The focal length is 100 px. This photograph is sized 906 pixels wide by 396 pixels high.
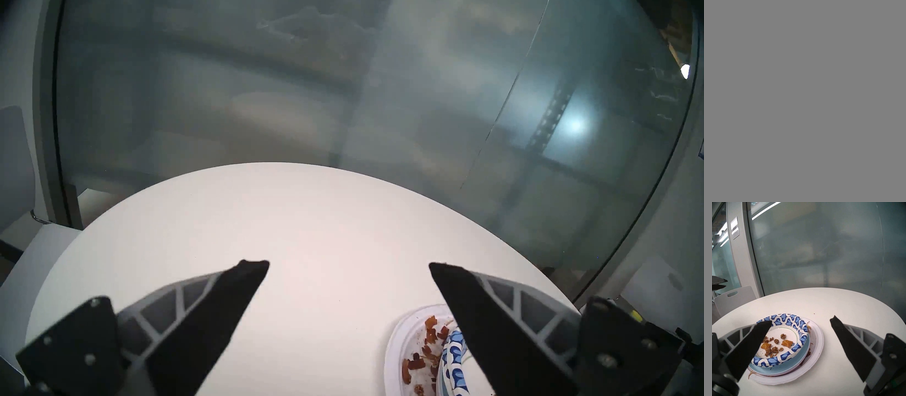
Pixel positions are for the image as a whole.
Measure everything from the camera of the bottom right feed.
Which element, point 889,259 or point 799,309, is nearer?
point 799,309

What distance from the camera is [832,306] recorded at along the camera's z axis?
483 millimetres

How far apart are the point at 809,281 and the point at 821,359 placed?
784 mm

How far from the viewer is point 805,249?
0.829 meters

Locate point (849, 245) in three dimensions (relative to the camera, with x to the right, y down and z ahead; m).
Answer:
(0.304, -0.394, 0.667)

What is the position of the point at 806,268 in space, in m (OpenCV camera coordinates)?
(-0.016, -0.292, 0.899)

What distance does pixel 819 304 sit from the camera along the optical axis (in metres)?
0.524

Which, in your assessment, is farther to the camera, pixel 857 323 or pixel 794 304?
pixel 794 304

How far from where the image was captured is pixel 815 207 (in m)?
0.644

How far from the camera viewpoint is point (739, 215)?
0.919 metres

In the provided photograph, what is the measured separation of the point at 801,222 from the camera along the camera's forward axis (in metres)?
0.747

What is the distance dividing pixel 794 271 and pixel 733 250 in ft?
3.750

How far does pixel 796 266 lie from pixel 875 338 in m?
0.960

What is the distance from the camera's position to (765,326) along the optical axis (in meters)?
0.094

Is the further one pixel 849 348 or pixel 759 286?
pixel 759 286

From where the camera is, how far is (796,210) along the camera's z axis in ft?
2.339

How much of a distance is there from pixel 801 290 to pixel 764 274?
712mm
